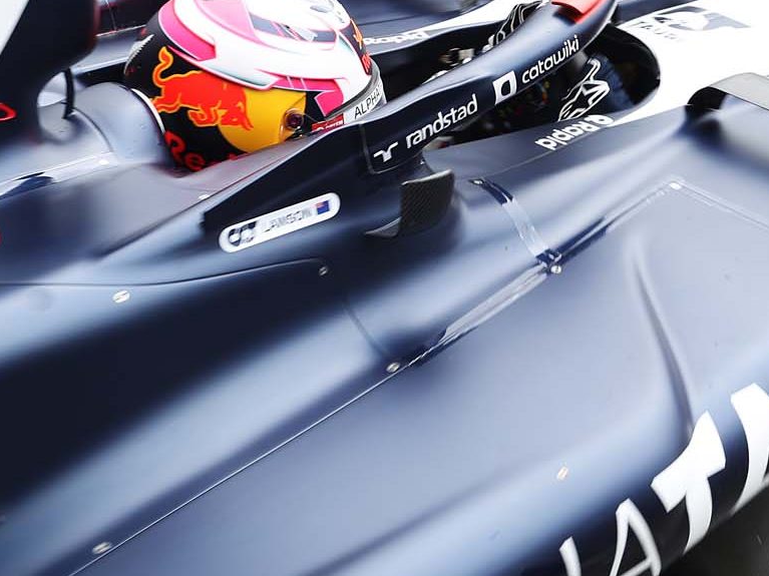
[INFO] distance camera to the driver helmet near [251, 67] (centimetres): 193
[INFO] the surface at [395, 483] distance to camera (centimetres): 176
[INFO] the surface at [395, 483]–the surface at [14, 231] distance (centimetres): 48
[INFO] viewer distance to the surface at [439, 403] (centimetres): 184
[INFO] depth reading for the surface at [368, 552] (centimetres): 170
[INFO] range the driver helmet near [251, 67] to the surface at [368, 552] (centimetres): 59
